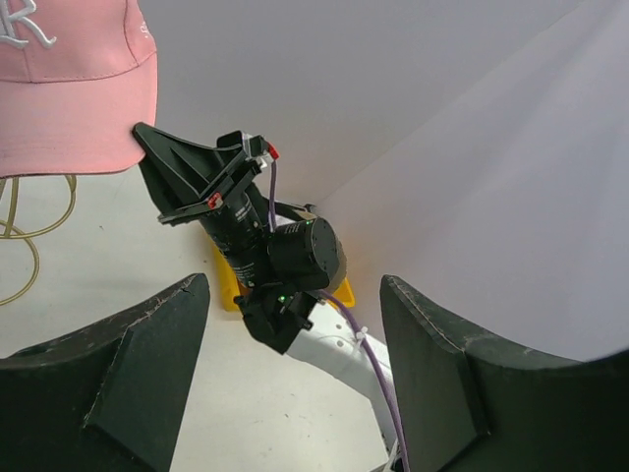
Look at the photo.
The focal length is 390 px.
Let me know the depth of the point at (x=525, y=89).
83.3cm
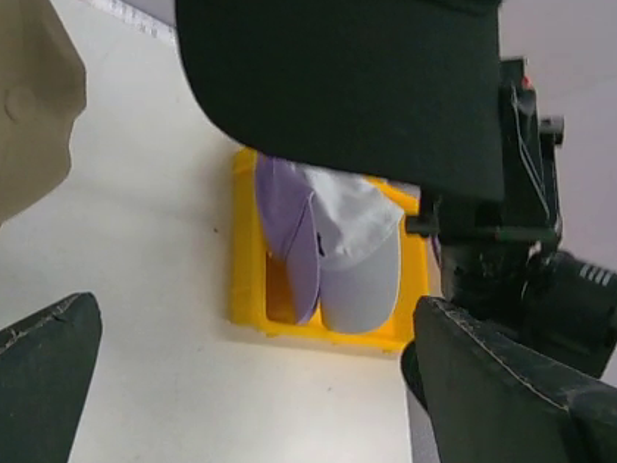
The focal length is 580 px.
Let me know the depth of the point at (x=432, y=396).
13.4cm
